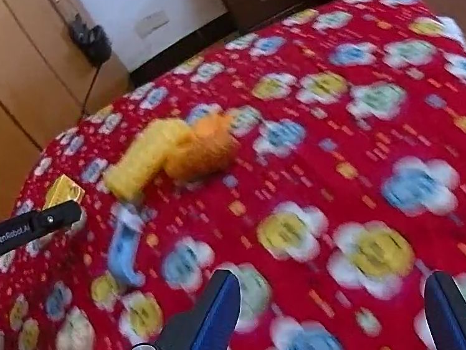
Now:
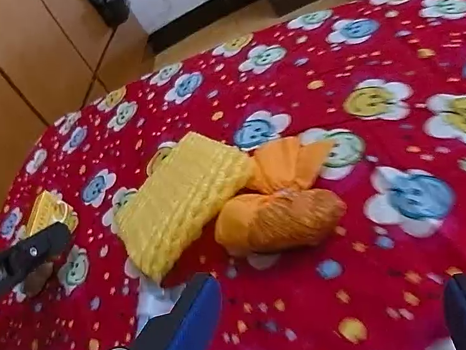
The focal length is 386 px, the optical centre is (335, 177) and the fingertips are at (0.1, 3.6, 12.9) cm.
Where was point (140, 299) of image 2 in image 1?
[118, 222]
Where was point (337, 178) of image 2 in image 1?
[240, 132]
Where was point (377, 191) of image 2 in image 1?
[260, 134]
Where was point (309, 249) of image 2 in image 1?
[219, 172]
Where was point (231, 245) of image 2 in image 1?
[174, 175]
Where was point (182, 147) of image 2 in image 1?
[150, 129]
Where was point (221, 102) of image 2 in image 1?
[178, 103]
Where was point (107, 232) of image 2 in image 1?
[100, 194]
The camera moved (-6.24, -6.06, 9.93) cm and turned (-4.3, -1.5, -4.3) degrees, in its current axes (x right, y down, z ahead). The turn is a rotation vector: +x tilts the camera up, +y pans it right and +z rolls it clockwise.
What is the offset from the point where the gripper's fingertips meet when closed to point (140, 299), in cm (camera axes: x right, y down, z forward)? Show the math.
Same point in image 1: (118, 222)
Lens distortion: too large to triangulate
Estimated depth ≈ 15.8 cm
Right of the camera ≈ -9.2 cm
Down from the camera ≈ 5.7 cm
From the fingertips = (right, down, depth) − fingertips = (-9.2, 5.7, 15.8) − (0.1, 3.6, 12.9) = (-9.3, 2.1, 2.9) cm
Between the fingers? no
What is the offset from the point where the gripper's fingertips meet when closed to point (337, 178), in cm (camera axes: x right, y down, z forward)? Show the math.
Same point in image 1: (240, 132)
Lens distortion: small
Corrected for the turn = (240, 132) rotated by (4.3, 1.5, 4.3) degrees = (254, 96)
Parallax in x = 254 − 337 = -83 px
Pixels from centre = 254 − 335 = -81 px
Depth = (focal length × move right − pixels from centre × move ahead) / parallax = (386 × (-6.24) − (-81) × 9.93) / (-83) = (-2408.64 − (-804.33)) / (-83) = -1604.31 / (-83) = 19.3 cm
Right of the camera = (x − centre x) × depth / focal length = (337 − 335) × 19.3 / 386 = 0.1 cm
Down from the camera = (y − centre y) × depth / focal length = (178 − 177) × 19.3 / 386 = 0.1 cm
From the fingertips = (right, down, depth) − fingertips = (0.1, 0.1, 19.3) − (0.1, 3.6, 12.9) = (0.0, -3.5, 6.4) cm
Between the fingers? no
